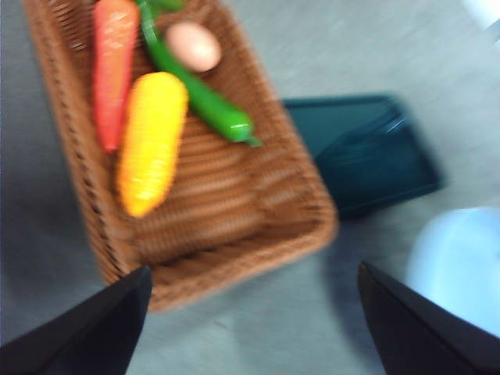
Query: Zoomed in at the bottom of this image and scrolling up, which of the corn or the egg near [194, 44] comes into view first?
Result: The corn.
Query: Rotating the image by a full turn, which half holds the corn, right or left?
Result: Left.
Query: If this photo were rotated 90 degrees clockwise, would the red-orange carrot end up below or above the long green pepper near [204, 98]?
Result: Above.
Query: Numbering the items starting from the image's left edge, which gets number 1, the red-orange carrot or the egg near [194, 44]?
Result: The red-orange carrot.
